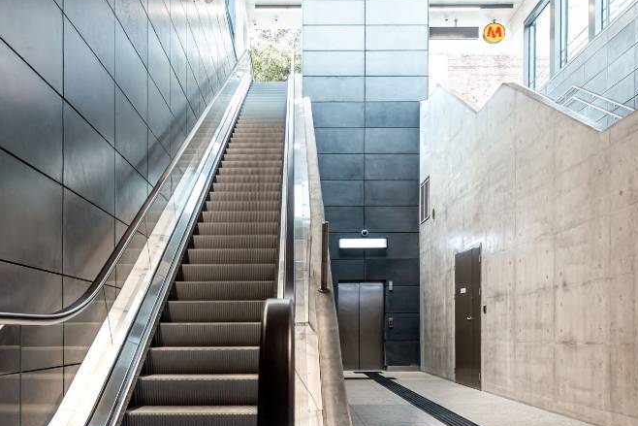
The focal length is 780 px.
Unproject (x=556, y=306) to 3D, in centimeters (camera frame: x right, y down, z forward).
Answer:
(249, 98, 821)

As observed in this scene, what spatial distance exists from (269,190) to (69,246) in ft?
15.7

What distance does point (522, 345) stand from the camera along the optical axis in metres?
9.31

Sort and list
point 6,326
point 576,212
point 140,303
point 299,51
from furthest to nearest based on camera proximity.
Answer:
point 299,51 > point 576,212 > point 140,303 > point 6,326

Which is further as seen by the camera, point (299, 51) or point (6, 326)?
point (299, 51)

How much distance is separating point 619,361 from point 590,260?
1.03 meters

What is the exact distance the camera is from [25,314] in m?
3.54

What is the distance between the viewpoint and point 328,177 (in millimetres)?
18271

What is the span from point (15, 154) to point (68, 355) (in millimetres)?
1216

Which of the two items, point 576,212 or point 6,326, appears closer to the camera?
point 6,326

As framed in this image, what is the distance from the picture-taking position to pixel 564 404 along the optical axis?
787 centimetres

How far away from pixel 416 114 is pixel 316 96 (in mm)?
2408

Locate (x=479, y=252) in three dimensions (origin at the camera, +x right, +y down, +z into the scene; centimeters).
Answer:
(238, 59, 1156)

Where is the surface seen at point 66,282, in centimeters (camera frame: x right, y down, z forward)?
(-179, 49, 548)

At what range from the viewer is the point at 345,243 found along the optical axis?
17806 mm

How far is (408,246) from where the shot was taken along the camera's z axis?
18014mm

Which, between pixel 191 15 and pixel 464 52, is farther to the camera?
pixel 464 52

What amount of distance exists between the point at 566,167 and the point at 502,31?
14.1 meters

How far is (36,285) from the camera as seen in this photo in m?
4.85

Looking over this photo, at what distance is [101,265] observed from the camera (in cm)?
641

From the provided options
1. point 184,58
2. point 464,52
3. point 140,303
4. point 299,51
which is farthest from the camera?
point 299,51

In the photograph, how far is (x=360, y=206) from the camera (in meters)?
18.2

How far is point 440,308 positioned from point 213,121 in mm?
6329
